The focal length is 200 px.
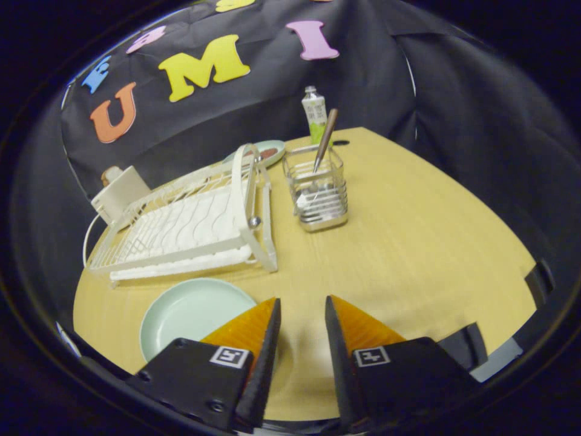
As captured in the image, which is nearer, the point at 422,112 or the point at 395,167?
the point at 395,167

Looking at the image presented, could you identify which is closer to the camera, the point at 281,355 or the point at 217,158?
the point at 281,355

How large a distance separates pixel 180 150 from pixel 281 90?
0.49 metres

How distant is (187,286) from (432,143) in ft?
3.29

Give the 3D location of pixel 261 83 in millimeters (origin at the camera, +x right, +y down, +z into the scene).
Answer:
(-123, -580, 552)

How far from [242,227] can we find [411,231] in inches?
8.49

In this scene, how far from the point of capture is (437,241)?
202 millimetres

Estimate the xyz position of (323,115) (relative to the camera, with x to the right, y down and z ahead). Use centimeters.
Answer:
(7.8, -29.9, 42.5)

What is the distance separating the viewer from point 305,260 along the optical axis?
237mm

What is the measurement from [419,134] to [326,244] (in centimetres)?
87.9

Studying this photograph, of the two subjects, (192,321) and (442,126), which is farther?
(442,126)

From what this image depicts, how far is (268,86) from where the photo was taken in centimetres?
56.7

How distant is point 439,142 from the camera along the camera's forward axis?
0.59 metres

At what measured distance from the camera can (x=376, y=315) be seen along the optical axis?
0.509ft

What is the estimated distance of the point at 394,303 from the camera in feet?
0.52

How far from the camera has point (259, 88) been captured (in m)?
0.57

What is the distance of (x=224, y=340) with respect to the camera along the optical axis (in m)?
0.08

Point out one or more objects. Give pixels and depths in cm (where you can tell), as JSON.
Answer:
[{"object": "wire basket", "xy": [318, 192]}, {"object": "spoon", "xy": [326, 140]}, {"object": "white dish rack", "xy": [190, 221], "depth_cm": 35.2}, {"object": "pale green plate", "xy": [185, 315], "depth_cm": 19.8}, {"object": "small green-and-white bottle", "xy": [314, 114], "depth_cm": 42.1}, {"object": "wooden table", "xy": [414, 254], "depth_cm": 19.9}]
